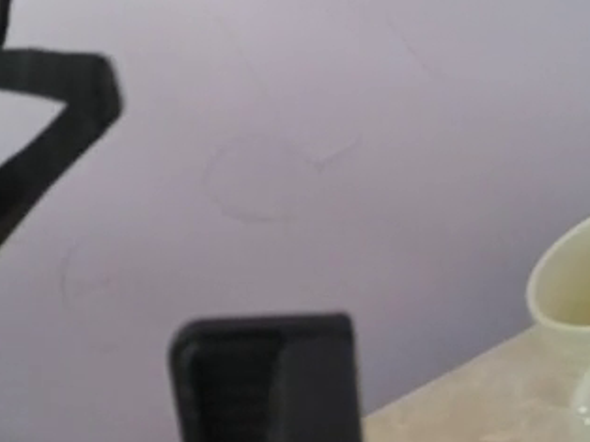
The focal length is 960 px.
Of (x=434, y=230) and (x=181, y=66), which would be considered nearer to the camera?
(x=181, y=66)

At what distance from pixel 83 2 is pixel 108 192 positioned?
110mm

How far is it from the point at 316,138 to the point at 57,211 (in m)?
0.156

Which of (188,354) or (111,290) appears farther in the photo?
(111,290)

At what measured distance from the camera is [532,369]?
1.638ft

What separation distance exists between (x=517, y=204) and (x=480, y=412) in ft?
0.433

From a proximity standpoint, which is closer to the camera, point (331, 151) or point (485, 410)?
point (485, 410)

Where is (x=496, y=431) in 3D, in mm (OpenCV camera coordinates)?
(102, 105, 472)

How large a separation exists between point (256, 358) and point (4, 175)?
139 millimetres

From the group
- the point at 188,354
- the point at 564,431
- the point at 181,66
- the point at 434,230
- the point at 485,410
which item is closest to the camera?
the point at 188,354

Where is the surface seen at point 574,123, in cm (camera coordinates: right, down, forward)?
(16.0, -5.6, 54.3)

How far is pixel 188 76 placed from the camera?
526mm

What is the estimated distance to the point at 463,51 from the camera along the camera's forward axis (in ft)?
1.730

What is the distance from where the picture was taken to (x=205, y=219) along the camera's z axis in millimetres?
554

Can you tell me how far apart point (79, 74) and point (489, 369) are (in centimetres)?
36.1

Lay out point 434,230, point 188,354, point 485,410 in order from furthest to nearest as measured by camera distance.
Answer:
1. point 434,230
2. point 485,410
3. point 188,354

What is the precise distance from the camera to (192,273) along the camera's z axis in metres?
0.565

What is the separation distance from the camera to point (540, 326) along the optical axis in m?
0.383

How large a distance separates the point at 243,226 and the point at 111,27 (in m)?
0.136

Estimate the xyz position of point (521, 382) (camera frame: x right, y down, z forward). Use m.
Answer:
(0.120, 0.084, 0.496)

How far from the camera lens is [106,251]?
55.9 centimetres

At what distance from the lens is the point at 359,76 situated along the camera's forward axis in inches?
20.86

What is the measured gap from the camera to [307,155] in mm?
544
